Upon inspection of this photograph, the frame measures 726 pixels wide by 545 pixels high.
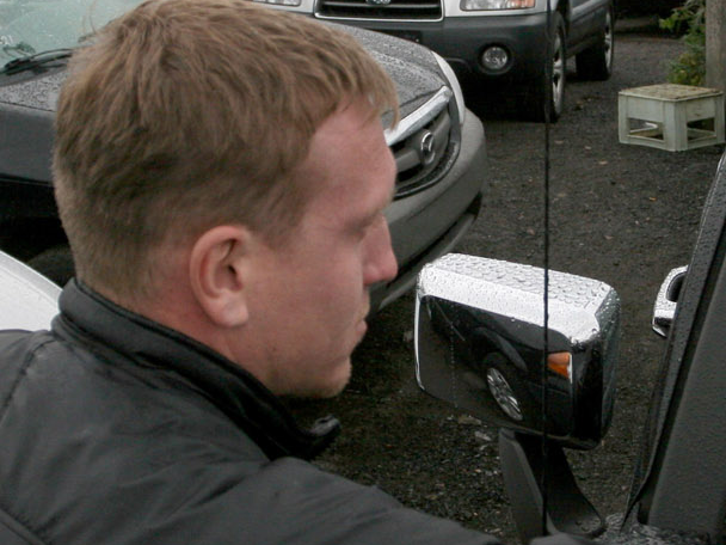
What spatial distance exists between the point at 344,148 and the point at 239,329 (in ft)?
0.56

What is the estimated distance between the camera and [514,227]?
707 centimetres

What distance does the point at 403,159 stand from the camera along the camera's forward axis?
501cm

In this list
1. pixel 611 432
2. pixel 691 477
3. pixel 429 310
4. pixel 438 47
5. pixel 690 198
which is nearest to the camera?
pixel 691 477

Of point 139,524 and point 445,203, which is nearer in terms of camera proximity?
point 139,524

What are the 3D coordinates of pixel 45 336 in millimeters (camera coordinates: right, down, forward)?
(-267, 53, 1225)

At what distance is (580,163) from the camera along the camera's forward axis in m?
8.34

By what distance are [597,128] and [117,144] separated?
8.36 m

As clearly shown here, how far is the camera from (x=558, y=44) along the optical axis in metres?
8.51

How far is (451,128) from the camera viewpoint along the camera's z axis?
5.47 metres

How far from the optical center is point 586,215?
7.19 metres

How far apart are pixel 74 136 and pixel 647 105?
7413 millimetres

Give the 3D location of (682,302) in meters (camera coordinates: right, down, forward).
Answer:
(0.38, 0.04, 1.66)

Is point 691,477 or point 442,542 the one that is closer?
point 442,542

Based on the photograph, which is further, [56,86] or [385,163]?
[56,86]

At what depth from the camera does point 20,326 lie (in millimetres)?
3205

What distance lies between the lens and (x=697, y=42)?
9.51 meters

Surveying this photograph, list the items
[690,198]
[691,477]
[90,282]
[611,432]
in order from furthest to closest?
[690,198]
[611,432]
[691,477]
[90,282]

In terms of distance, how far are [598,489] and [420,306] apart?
2584 millimetres

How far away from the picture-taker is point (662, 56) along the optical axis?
12733mm

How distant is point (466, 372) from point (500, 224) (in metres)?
5.37

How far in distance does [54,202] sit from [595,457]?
74.6 inches

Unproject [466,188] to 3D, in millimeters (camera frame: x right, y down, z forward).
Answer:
(405, -329, 5464)
